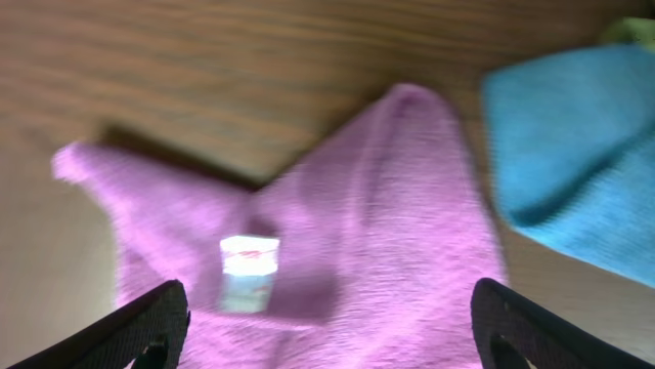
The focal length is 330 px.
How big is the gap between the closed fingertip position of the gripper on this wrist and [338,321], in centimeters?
10.5

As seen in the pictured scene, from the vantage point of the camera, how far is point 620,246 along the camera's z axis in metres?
0.179

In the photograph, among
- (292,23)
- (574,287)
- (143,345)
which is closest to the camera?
(143,345)

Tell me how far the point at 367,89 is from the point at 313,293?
0.117 metres

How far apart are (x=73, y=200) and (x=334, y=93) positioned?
16.1cm

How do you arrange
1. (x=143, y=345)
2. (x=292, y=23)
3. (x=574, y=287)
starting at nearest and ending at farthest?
(x=143, y=345) → (x=292, y=23) → (x=574, y=287)

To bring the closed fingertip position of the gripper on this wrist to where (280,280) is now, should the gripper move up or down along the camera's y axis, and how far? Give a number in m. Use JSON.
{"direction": "down", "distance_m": 0.020}

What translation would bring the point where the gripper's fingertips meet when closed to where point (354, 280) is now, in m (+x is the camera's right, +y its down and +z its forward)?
(0.017, 0.020, 0.093)

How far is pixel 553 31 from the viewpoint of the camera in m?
0.178

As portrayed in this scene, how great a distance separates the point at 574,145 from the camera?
176 mm

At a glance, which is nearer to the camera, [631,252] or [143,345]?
[143,345]

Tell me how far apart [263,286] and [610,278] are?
0.208 metres

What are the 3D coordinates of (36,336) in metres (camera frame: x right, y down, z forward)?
(-0.176, 0.094, 0.201)

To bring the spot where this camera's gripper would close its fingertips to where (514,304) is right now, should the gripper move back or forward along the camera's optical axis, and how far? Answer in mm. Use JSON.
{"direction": "back", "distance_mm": 20}

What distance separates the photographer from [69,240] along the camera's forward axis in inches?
7.57

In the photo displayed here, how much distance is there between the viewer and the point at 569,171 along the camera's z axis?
7.06 inches

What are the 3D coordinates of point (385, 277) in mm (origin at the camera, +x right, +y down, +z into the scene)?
(35, 54, 190)

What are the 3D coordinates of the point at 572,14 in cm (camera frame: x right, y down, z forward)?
(13.3, -9.0, 17.6)

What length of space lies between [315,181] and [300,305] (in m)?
0.071

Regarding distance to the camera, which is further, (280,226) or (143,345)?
(280,226)

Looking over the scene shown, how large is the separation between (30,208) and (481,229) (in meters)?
0.261

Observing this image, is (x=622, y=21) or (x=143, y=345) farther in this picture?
(x=622, y=21)

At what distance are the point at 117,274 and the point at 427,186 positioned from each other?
0.189 meters

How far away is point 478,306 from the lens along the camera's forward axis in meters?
0.092

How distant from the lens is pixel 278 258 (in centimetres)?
18.7

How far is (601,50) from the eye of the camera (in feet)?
0.564

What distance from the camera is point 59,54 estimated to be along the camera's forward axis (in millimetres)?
177
